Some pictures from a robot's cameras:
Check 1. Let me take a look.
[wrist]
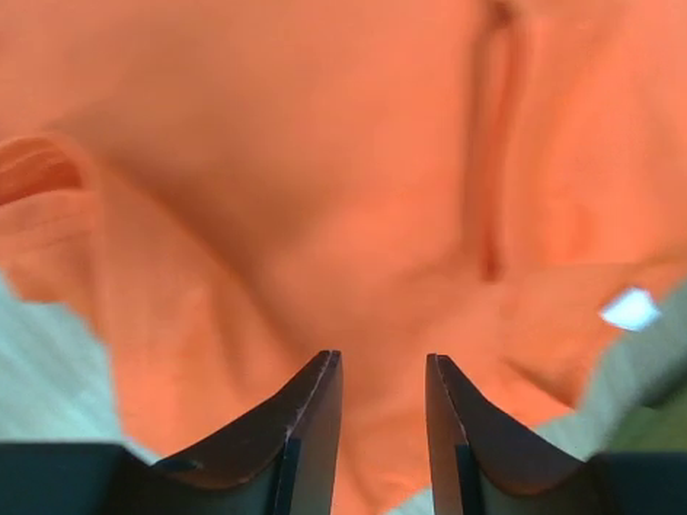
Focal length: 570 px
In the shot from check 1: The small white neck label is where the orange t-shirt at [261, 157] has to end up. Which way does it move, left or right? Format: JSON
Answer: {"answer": "right"}
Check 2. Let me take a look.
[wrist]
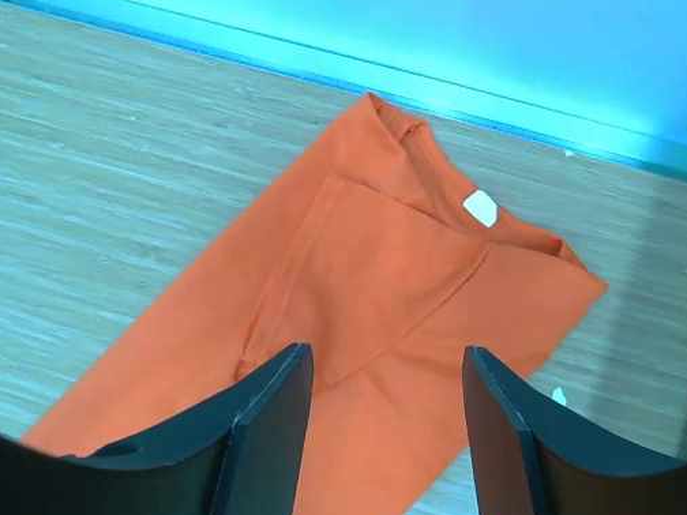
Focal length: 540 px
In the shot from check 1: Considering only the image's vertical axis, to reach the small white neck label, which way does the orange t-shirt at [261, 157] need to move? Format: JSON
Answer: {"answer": "down"}
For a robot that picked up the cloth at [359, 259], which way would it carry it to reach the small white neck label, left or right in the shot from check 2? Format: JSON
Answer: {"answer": "right"}
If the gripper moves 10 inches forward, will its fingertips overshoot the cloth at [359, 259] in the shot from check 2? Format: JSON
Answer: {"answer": true}
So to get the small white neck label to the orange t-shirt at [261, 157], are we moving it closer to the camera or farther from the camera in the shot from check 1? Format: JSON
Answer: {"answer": "closer"}
